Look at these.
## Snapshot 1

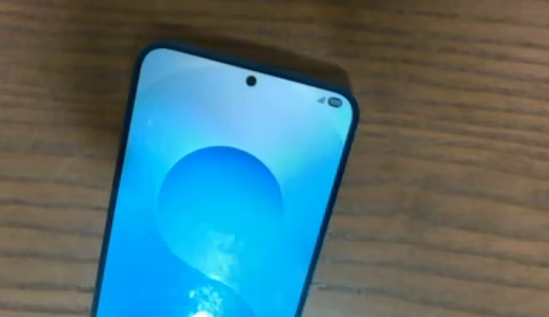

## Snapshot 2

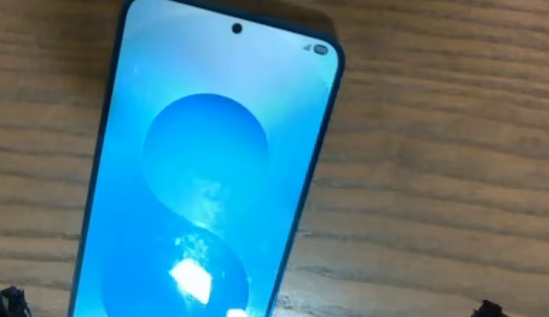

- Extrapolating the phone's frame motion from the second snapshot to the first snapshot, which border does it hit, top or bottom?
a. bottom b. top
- a.
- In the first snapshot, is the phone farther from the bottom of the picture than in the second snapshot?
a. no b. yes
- a.
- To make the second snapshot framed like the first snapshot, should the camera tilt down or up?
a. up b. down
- a.
